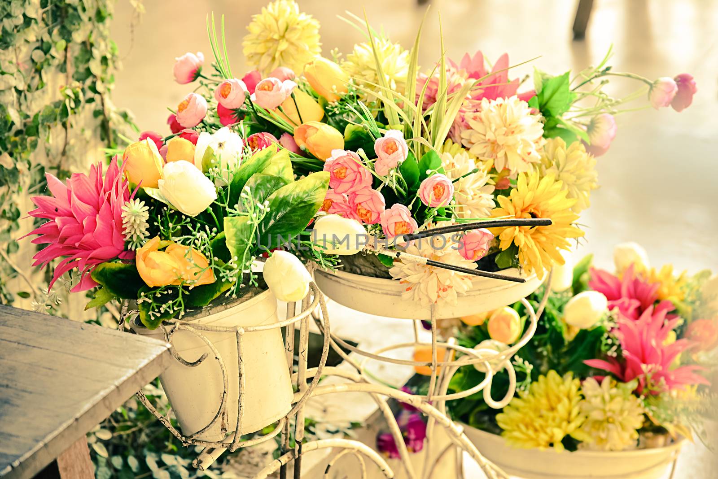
please estimate depth for the green leaf seen at x=292, y=209
Roughly 1.025 metres.

Out of the pink lotus flower seen at x=82, y=222 and the cream dahlia seen at x=505, y=134, which one is the farther away?
I'd go with the cream dahlia.

I want to know how far the cream metal bucket planter seen at x=223, y=367 is from the spot at x=204, y=282.
They're about 0.098 metres apart.

i need the depth for the yellow chrysanthemum seen at x=538, y=207
Somewhere near 1.149 metres.

Based on this photo, what's the distance between the green leaf seen at x=292, y=209 and the yellow tulip seen at x=172, y=265?
My estimate is 0.139 metres.

Estimate the camera's range to the yellow tulip seen at x=172, y=265.
About 0.969 metres from the camera.

How far does the camera sit from the cream metal bucket planter seen at x=223, y=367?
Its depth is about 1.031 metres.

Less than 2 metres from the camera: is that where the spot at x=191, y=340 is? Return a boolean.
True

